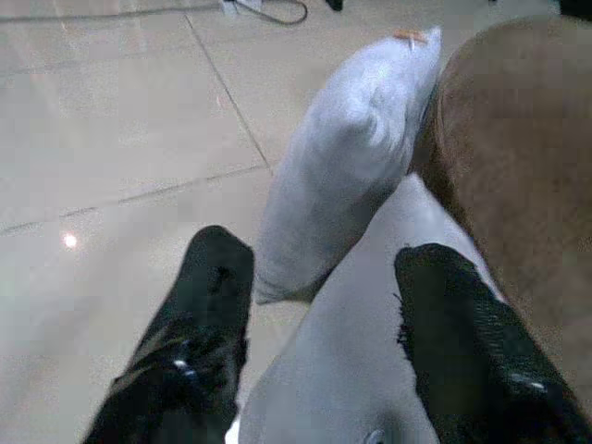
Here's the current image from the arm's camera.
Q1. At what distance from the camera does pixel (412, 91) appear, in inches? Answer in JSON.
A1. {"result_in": 15.7}

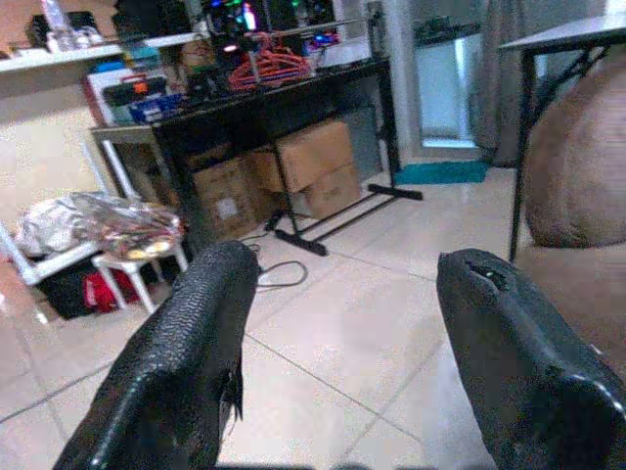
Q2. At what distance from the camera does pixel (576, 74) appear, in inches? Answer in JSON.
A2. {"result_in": 47.0}

